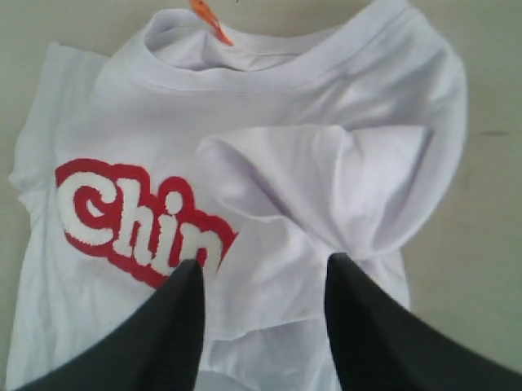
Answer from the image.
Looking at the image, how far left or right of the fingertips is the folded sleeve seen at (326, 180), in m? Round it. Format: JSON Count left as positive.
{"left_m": -0.03}
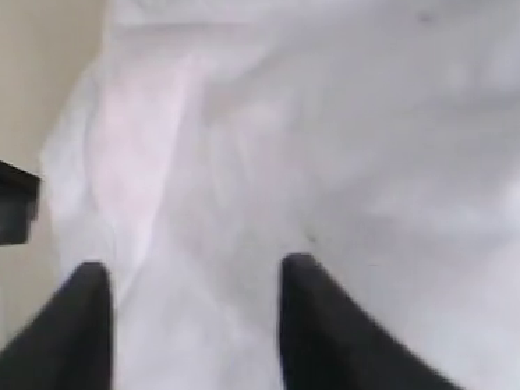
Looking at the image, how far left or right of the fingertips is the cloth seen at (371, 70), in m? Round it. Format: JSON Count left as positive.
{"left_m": -0.06}
